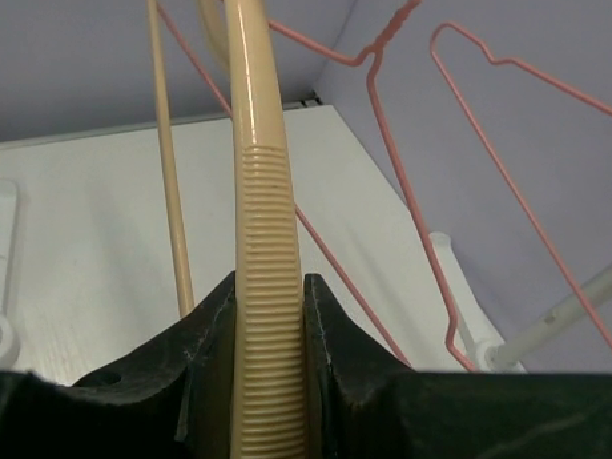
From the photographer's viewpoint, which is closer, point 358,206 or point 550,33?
point 550,33

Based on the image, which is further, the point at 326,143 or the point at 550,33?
the point at 326,143

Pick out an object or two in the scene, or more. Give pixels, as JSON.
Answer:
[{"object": "hanger", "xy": [261, 236]}]

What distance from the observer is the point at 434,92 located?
68.6 centimetres

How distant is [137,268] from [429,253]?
37.8cm

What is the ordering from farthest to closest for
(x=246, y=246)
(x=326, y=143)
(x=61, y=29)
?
(x=326, y=143), (x=61, y=29), (x=246, y=246)

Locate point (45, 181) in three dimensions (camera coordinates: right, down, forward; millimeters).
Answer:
(-302, -56, 597)

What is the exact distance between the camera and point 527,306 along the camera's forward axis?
25.26 inches

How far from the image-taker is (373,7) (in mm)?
743

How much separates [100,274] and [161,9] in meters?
0.320

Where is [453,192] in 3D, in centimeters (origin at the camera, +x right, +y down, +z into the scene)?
(19.5, -5.0, 69.8)

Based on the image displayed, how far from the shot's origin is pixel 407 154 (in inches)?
29.56

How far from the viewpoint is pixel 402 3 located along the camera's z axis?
696mm

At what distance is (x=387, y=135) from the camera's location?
29.93 inches

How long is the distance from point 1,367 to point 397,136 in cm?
56.7

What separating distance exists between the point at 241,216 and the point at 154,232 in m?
0.507

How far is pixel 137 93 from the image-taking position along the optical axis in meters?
0.703

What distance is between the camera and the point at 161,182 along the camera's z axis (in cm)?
65.1
